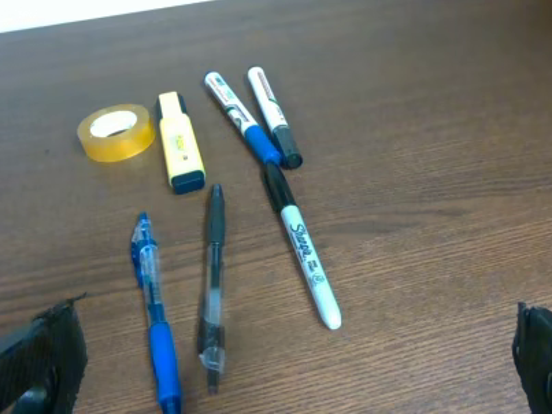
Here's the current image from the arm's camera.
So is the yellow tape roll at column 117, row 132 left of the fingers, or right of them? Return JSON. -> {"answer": "left"}
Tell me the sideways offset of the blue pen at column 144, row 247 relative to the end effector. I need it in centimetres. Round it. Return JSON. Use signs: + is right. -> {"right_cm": -10}
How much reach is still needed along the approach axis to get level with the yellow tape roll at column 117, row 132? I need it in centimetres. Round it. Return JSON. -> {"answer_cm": 27}
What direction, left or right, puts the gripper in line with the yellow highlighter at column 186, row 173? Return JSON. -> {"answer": "left"}
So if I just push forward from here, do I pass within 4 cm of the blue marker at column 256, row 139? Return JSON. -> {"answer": false}
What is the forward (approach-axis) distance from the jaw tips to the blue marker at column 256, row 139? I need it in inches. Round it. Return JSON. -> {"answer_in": 10}
